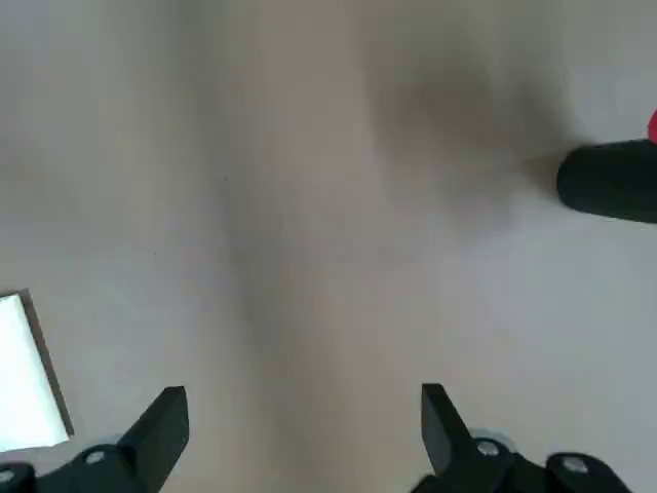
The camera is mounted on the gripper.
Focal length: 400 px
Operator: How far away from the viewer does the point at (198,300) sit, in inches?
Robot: Looks like 24 in.
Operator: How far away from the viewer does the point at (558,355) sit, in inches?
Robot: Looks like 24 in.
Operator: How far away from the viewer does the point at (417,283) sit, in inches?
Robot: Looks like 23 in.
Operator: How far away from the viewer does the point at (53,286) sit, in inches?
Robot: Looks like 23 in.
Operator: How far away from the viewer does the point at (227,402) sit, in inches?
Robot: Looks like 25 in.
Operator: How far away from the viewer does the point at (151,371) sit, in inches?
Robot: Looks like 24 in.
